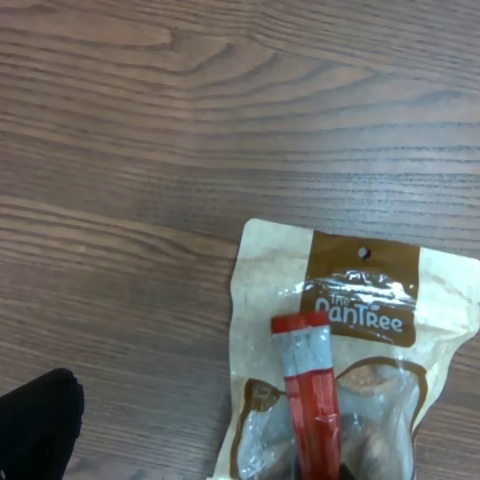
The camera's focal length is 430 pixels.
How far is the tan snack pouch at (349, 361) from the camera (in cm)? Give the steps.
Actual size ~ 12.6 cm
Opposite edges: (341, 449), (361, 239)
Size in pixels = sqrt((361 - 341)**2 + (449 - 239)**2) = 211 px
Distance from the camera = focal length * actual size / size in pixels = 430 * 12.6 / 211 = 25.7 cm
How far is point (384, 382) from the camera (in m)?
0.258
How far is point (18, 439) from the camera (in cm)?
7.5
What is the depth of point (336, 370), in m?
0.257
